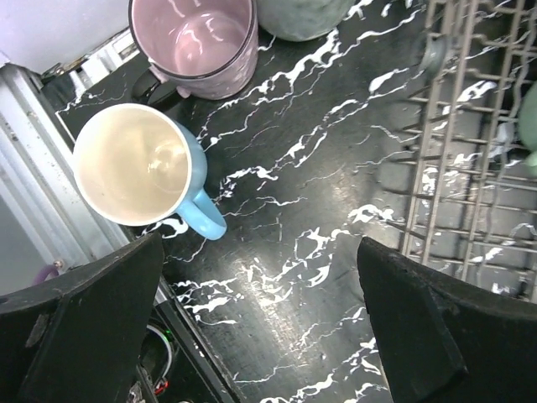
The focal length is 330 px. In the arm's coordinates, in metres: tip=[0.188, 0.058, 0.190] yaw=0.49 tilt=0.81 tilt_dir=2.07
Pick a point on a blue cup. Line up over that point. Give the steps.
Blue cup: pixel (138, 172)
Going straight down, the gripper lands at: (264, 212)
Error right in the image ~ -0.114 m
Error up in the image ~ 0.038 m
Image right, in the arm's axes = (cos(yaw), sin(yaw)) = (cos(0.49), sin(0.49)) = (0.882, 0.471)
Image up, in the arm's axes = (-sin(yaw), cos(yaw)) = (-0.471, 0.882)
Move = error right * image right + error up * image up = -0.114 * (0.882, 0.471) + 0.038 * (-0.471, 0.882) = (-0.118, -0.020) m
Goal = tip + move = (0.188, 0.058) + (-0.118, -0.020) = (0.070, 0.038) m
Length of the move = sqrt((-0.118)**2 + (-0.020)**2) = 0.120 m
Already lined up (within 0.02 m)? 0.120 >= 0.02, so no
